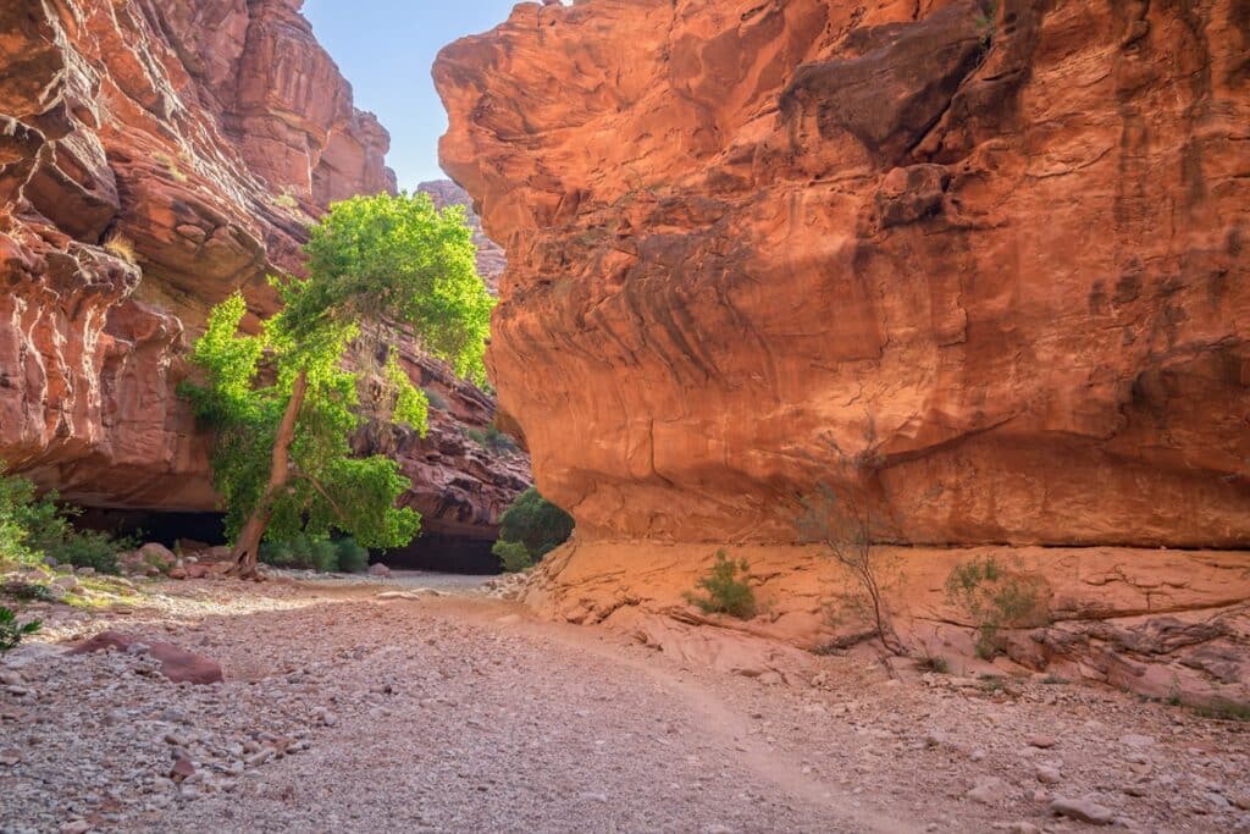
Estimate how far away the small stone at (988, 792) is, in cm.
388.5
